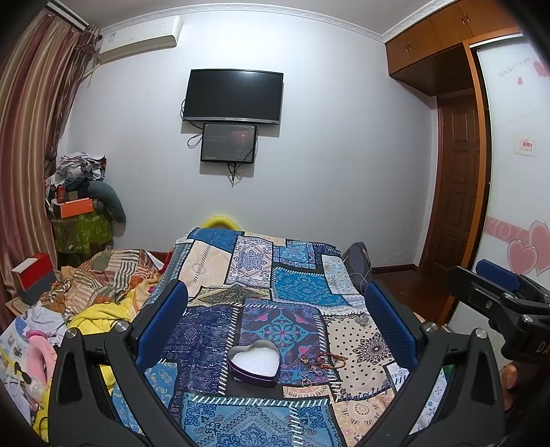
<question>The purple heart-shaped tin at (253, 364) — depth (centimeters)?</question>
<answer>~31.5 centimeters</answer>
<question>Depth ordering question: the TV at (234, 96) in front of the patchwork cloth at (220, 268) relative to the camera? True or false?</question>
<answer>False</answer>
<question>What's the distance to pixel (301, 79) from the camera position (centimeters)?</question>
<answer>~144.1 centimeters</answer>
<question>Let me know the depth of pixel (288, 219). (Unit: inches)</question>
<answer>~67.5 inches</answer>
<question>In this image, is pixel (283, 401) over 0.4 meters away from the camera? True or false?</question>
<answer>False</answer>
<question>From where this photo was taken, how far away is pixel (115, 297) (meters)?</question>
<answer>~0.649 meters</answer>
